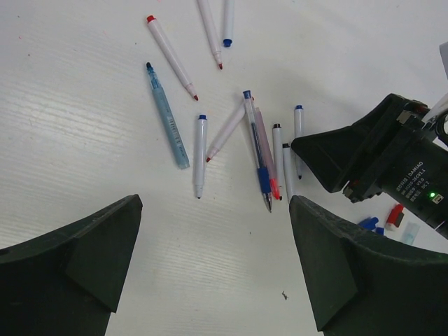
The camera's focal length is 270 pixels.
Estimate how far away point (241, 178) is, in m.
0.300
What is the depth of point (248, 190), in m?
0.304
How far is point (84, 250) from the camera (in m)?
0.093
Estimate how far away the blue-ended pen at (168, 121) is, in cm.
25.3
